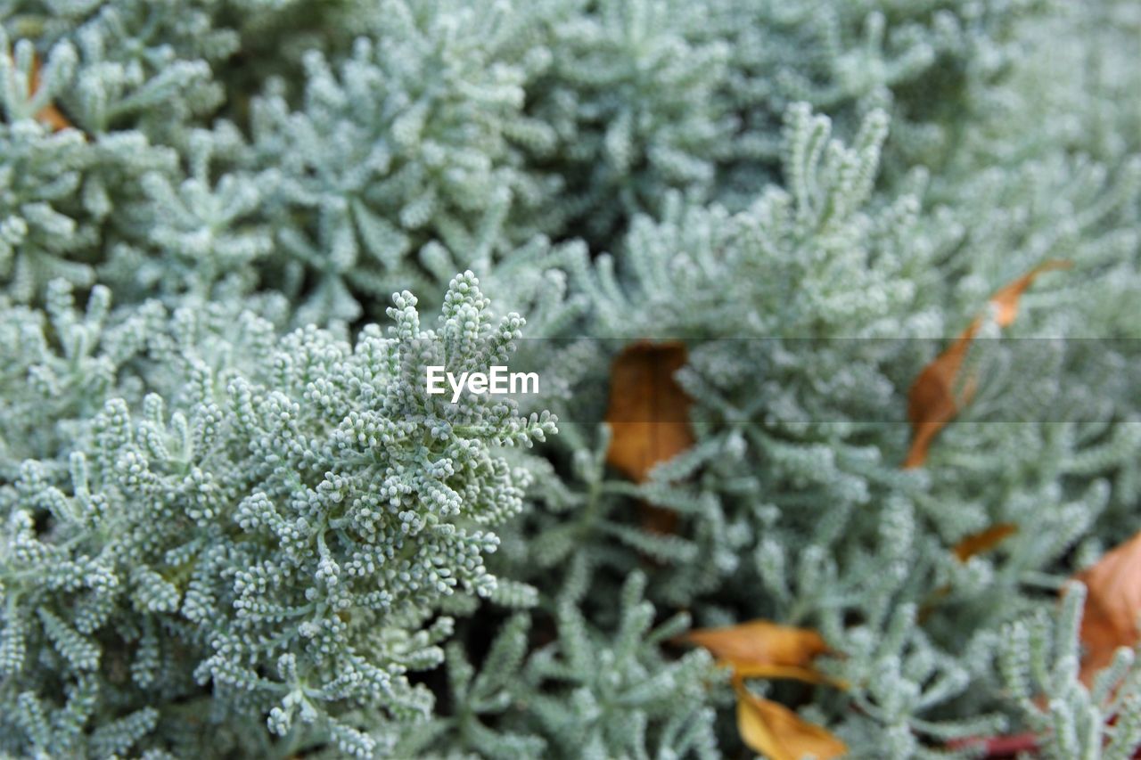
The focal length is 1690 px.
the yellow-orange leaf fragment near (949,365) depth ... 368 millimeters
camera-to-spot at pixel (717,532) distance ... 356 millimeters
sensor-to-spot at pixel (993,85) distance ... 414 millimeters
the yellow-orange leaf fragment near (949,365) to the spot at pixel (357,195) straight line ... 134 millimeters
